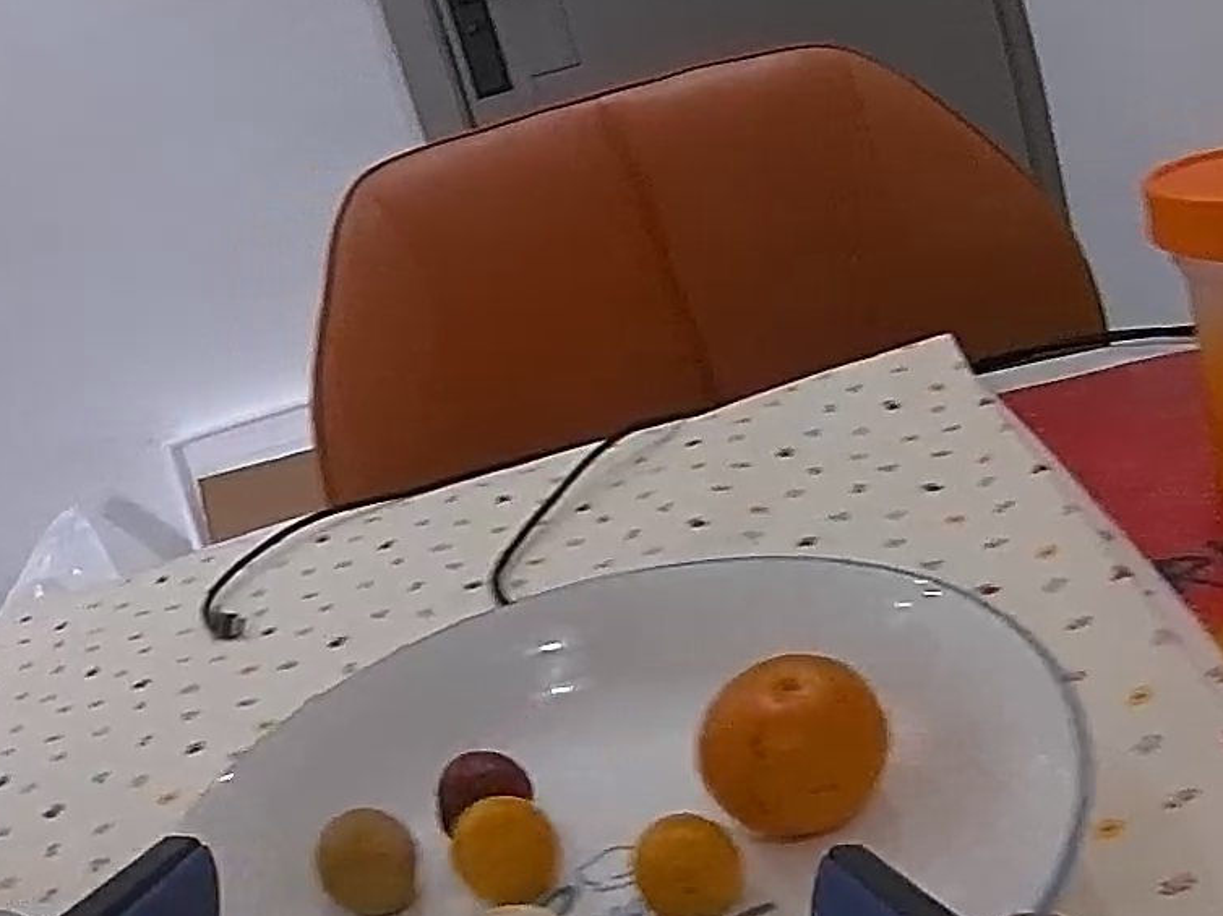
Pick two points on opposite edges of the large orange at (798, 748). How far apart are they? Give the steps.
Physical size ~ 4.1 cm
Edge pixels: (731, 681), (859, 809)
Size in pixels = sqrt((859 - 731)**2 + (809 - 681)**2) = 181 px
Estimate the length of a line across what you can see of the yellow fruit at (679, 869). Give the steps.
Physical size ~ 2.3 cm
Edge pixels: (633, 869), (742, 869)
Size in pixels = 742 - 633 = 109 px
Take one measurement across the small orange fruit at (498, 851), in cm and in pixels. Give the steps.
Physical size ~ 2.5 cm
Edge pixels: (450, 851), (558, 851)
Size in pixels = 558 - 450 = 108 px
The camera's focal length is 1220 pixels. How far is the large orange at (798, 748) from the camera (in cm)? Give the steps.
Distance = focal length * physical size / size in pixels = 1220 * 4.1 / 181 = 27.6 cm
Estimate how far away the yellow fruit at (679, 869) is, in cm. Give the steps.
Distance = focal length * physical size / size in pixels = 1220 * 2.3 / 109 = 25.7 cm
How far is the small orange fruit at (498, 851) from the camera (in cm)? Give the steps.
Distance = focal length * physical size / size in pixels = 1220 * 2.5 / 108 = 28.2 cm
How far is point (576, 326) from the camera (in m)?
0.707
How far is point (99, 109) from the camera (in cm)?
164.8
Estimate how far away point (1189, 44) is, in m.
1.072
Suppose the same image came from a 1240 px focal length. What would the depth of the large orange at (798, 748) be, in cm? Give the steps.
Distance = focal length * physical size / size in pixels = 1240 * 4.1 / 181 = 28.1 cm
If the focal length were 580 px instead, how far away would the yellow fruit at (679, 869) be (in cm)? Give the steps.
Distance = focal length * physical size / size in pixels = 580 * 2.3 / 109 = 12.2 cm
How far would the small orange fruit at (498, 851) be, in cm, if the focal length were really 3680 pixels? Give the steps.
Distance = focal length * physical size / size in pixels = 3680 * 2.5 / 108 = 85.2 cm
